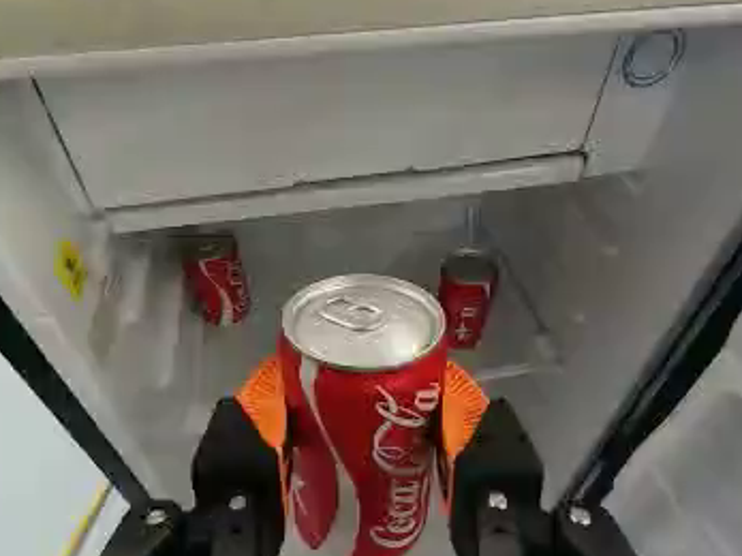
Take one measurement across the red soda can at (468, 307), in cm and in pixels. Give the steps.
True span ≈ 10.6 cm
Opposite edges: (468, 249), (468, 347)
Apparent span = 347 - 249 = 98 px
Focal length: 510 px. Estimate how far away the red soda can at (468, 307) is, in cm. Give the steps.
Depth = focal length · true span / apparent span = 510 · 10.6 / 98 = 55.2 cm
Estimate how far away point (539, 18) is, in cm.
20.2
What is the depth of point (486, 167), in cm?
36.2
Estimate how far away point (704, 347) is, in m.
0.37
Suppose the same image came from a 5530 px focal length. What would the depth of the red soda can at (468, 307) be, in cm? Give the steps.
Depth = focal length · true span / apparent span = 5530 · 10.6 / 98 = 598.1 cm
